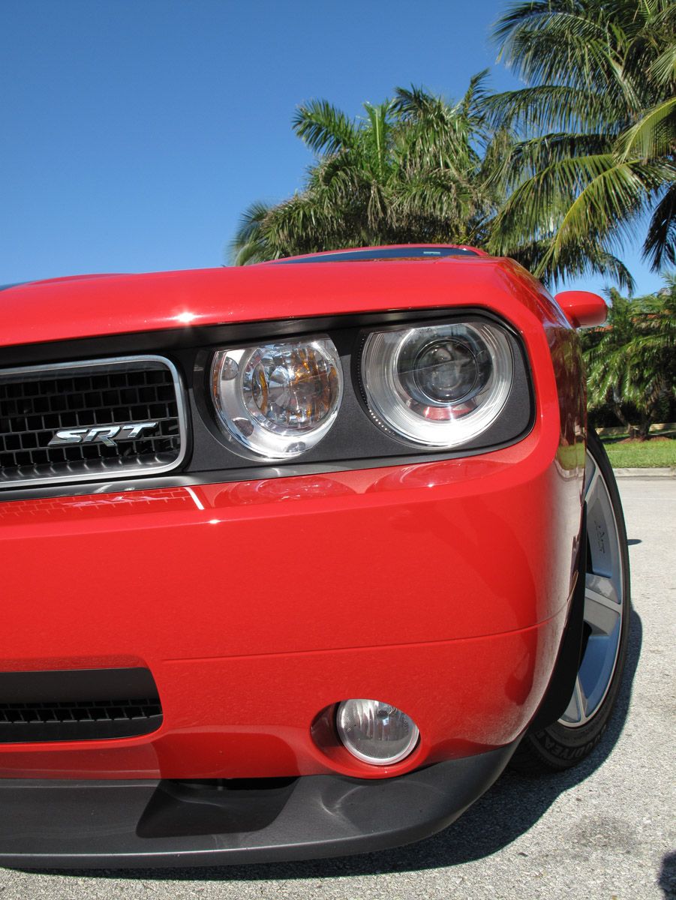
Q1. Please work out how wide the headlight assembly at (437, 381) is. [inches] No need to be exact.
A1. Probably around 8 in.

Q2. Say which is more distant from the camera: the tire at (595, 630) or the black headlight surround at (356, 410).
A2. The tire is the more distant one.

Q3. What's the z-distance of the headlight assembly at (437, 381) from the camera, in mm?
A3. The camera is 1661 mm from the headlight assembly at (437, 381).

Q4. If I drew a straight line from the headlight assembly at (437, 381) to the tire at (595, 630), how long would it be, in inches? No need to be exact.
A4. Around 30 in, point to point.

